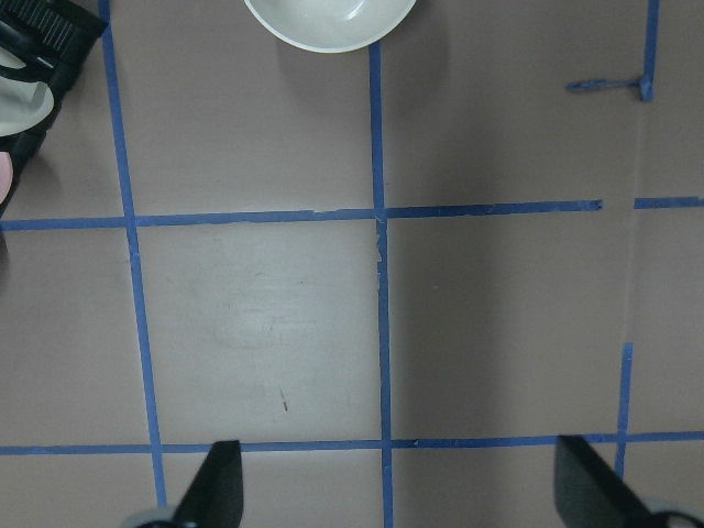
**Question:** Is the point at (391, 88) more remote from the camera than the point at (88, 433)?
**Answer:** nope

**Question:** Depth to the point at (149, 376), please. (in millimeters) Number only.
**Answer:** 520

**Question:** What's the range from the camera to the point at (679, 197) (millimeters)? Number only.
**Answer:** 472

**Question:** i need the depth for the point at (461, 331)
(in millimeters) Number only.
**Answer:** 503

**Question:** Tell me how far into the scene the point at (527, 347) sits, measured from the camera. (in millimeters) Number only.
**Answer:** 504

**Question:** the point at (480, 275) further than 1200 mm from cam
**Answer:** nope

